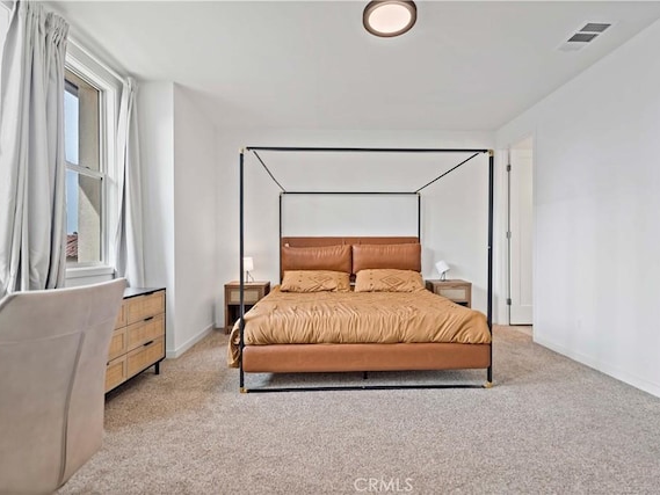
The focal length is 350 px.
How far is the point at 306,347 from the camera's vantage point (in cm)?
264

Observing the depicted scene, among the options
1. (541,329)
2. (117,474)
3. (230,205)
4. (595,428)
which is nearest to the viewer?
(117,474)

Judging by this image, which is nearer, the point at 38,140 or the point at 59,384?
the point at 59,384

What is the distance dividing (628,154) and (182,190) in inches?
159

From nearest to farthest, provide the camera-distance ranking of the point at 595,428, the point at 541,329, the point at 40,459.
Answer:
the point at 40,459
the point at 595,428
the point at 541,329

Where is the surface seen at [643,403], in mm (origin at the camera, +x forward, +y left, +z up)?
(2314, -2122, -1060)

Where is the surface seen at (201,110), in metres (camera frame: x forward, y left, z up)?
(4.19, 1.50, 1.60)

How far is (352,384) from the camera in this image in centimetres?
277

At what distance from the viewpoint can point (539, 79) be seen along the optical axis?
3.31 meters

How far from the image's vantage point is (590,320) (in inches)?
122

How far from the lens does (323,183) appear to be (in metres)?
4.89

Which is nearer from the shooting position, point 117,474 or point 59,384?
point 59,384

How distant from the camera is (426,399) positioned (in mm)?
2475

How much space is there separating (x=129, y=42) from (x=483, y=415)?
3727 millimetres

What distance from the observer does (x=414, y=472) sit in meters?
1.66

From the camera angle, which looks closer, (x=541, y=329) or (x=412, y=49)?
(x=412, y=49)

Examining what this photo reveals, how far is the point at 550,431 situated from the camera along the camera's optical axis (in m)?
1.99

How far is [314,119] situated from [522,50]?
95.0 inches

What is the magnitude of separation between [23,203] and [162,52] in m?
1.61

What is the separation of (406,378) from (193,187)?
3003 mm

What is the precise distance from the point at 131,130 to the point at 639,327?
4.58 metres

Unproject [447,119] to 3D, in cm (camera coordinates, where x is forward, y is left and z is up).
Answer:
(444, -149, 162)

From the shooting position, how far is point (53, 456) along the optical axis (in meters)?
1.01
